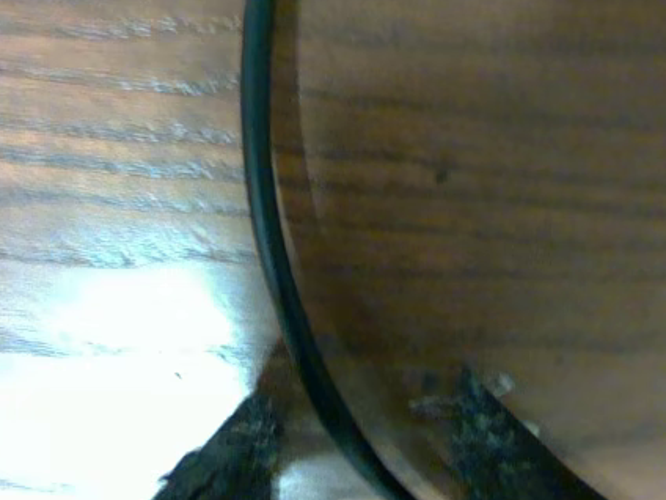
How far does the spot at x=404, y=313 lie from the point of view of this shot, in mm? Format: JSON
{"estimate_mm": 92}
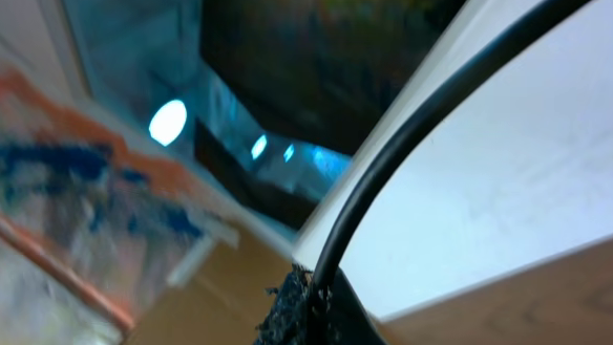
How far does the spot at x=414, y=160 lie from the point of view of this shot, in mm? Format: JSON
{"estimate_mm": 604}
